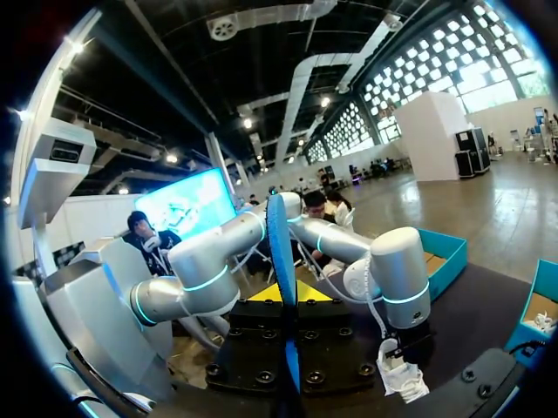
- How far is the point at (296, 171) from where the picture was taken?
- ~7.58 m.
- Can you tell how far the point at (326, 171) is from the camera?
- ~7.56 m.
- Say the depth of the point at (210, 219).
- ~1.80 m.
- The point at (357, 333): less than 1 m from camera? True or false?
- True.
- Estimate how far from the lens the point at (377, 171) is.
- ~7.27 m.
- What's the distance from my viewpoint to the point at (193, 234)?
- ~1.71 m.
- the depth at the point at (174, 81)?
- ~3.39 m.
